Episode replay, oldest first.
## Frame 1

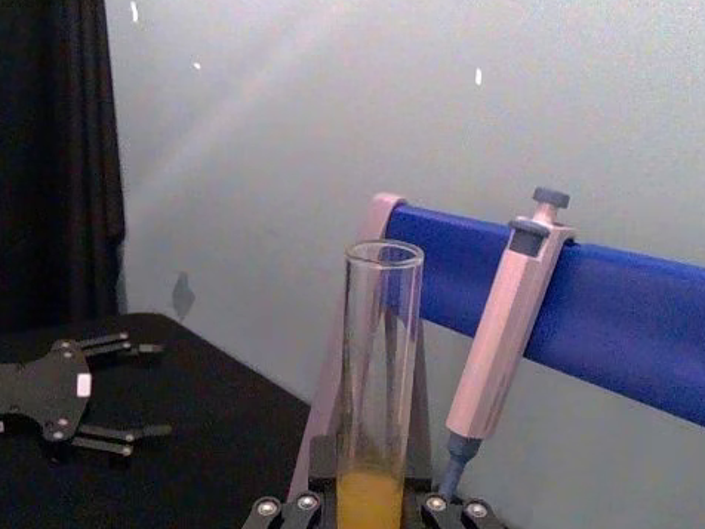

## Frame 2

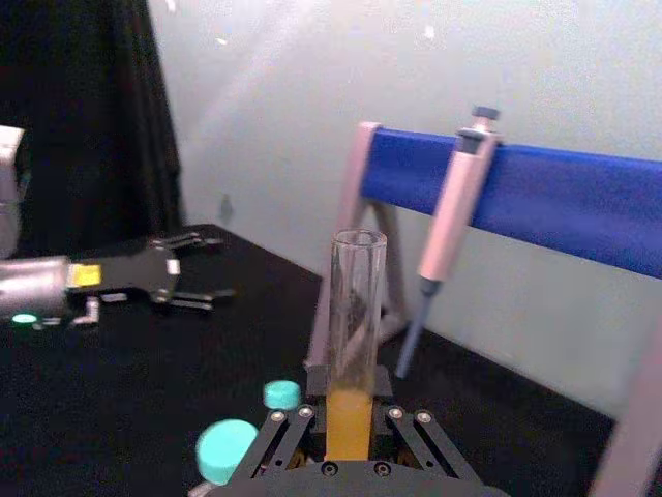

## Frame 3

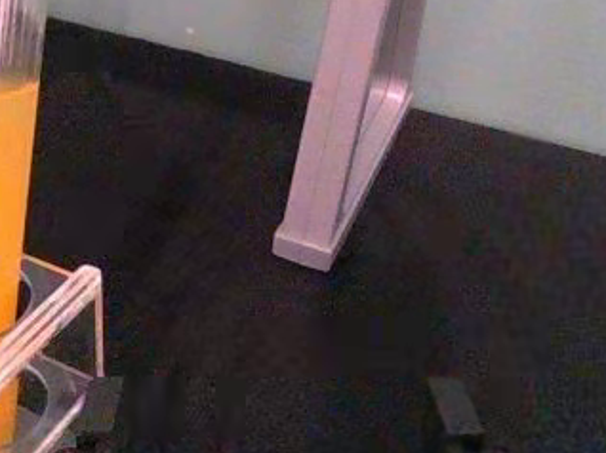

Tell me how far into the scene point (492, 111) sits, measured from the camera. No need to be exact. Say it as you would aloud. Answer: Four hundred forty-two millimetres
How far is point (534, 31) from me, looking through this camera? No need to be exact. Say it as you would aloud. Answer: Four hundred eleven millimetres
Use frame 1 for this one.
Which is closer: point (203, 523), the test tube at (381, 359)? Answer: The test tube at (381, 359)
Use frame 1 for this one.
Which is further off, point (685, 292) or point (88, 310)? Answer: Point (88, 310)
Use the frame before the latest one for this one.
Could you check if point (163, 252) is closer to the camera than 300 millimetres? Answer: No
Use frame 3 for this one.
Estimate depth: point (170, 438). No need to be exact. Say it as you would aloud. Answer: Two hundred thirty-seven millimetres
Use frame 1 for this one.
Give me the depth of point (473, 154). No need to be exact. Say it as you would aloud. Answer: Four hundred seventy-four millimetres
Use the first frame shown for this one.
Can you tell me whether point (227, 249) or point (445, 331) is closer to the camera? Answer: Point (445, 331)
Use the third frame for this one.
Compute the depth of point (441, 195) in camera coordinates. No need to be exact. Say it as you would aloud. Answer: Three hundred seventy-four millimetres
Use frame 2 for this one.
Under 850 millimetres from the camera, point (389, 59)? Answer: Yes
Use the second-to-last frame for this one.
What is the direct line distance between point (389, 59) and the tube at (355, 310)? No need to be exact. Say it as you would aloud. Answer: Four hundred forty-three millimetres
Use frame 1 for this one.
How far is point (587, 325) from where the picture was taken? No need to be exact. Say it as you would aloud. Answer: Two hundred ninety-five millimetres
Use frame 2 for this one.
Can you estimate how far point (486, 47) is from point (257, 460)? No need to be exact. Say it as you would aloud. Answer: Four hundred twenty-six millimetres
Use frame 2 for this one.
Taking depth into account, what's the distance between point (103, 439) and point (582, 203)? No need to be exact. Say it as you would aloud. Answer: Four hundred forty-three millimetres
